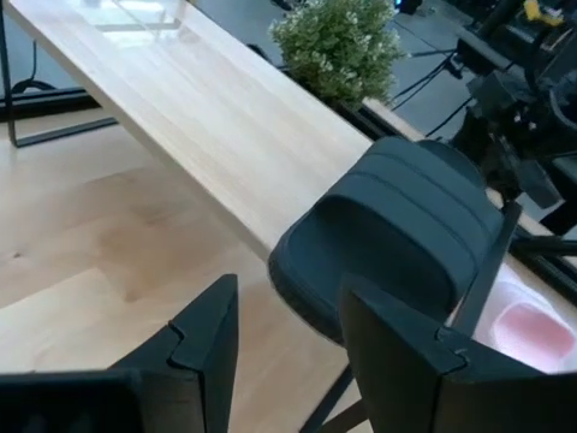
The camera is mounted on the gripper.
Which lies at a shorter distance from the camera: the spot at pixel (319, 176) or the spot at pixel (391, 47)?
The spot at pixel (319, 176)
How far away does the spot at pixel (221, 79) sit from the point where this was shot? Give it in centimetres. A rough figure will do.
33 centimetres
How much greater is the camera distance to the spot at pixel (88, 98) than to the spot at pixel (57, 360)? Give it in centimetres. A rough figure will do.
19 centimetres
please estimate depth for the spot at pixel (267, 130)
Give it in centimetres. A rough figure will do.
31 centimetres
